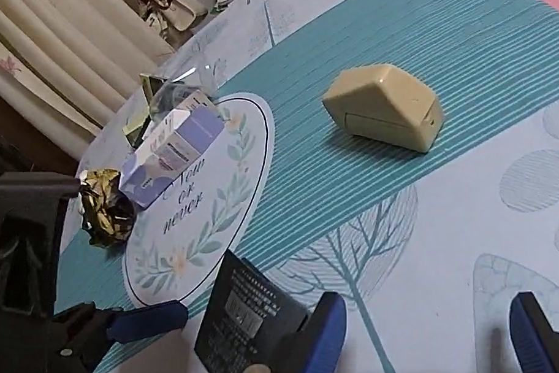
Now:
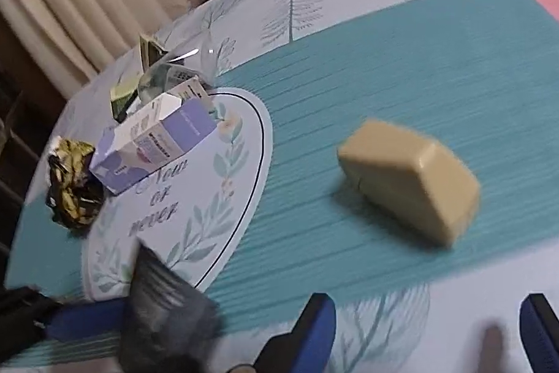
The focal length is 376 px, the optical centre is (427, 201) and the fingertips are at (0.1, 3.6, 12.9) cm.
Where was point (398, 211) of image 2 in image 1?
[380, 137]
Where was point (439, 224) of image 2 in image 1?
[410, 130]
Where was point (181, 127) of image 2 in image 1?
[194, 132]
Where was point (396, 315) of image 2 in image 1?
[391, 215]
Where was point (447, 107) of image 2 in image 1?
[408, 57]
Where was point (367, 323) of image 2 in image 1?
[369, 228]
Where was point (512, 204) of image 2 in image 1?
[472, 110]
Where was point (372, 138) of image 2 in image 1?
[346, 80]
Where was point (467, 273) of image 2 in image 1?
[443, 166]
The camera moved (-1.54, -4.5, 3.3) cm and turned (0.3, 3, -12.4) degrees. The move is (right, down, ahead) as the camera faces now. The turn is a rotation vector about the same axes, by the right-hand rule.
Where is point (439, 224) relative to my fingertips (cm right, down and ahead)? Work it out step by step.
Same point in image 1: (410, 130)
Lens distortion: small
Without the rotation = (410, 130) rotated by (-0.3, -3, 12.4) degrees = (406, 128)
Shift in y = 128 - 224 = -96 px
Pixels from centre = 128 - 201 = -73 px
Depth = (focal length * move down - pixels from centre * move ahead) / shift = (376 * (-4.5) - (-73) * 3.3) / (-96) = (-1692 - (-240.9)) / (-96) = -1451.1 / (-96) = 15.1 cm
Right of the camera = (x - centre x) * depth / focal length = (439 - 427) * 15.1 / 376 = 0.5 cm
Down from the camera = (y - centre y) * depth / focal length = (224 - 201) * 15.1 / 376 = 0.9 cm
Offset = (right, down, depth) - fingertips = (0.5, 0.9, 15.1) - (0.1, 3.6, 12.9) = (0.4, -2.7, 2.2) cm
Would the fingertips close on that exact spot? no
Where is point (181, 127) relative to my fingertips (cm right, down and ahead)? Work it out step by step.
Same point in image 1: (194, 132)
Lens distortion: too large to triangulate
Depth by eye: about 21.9 cm
Right of the camera: about -17.4 cm
Down from the camera: about -5.2 cm
Offset = (right, down, depth) - fingertips = (-17.4, -5.2, 21.9) - (0.1, 3.6, 12.9) = (-17.5, -8.8, 9.0) cm
Would the fingertips close on that exact spot? no
